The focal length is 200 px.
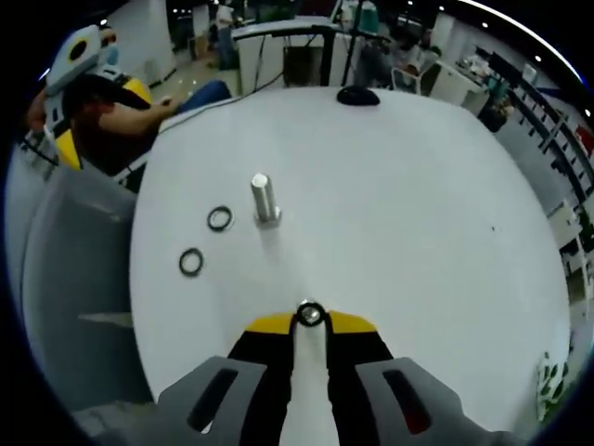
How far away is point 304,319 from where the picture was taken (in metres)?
0.120

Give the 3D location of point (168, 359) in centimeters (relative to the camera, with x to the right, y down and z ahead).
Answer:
(-15.1, 14.7, 14.3)

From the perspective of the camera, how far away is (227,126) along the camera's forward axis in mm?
319

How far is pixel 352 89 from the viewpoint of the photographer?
1.186 ft

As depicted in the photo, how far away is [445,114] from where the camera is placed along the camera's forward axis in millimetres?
451

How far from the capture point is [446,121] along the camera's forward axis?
0.422 m

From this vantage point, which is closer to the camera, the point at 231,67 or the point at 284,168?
the point at 284,168

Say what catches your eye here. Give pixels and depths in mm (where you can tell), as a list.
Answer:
- large upright bolt (264, 199): 187 mm
- small washer (308, 315)

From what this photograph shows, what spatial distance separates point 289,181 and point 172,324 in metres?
0.232

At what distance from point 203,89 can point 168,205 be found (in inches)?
26.36

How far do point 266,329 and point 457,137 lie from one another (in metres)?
0.615

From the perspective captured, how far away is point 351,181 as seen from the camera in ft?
0.868

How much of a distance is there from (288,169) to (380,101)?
1.074ft

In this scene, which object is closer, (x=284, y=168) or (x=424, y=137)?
(x=284, y=168)

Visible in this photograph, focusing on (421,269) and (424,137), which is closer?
(421,269)

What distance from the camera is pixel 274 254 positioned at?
0.211 metres

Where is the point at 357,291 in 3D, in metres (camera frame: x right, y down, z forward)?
(0.057, 0.068, 0.195)

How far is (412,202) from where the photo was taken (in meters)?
0.255
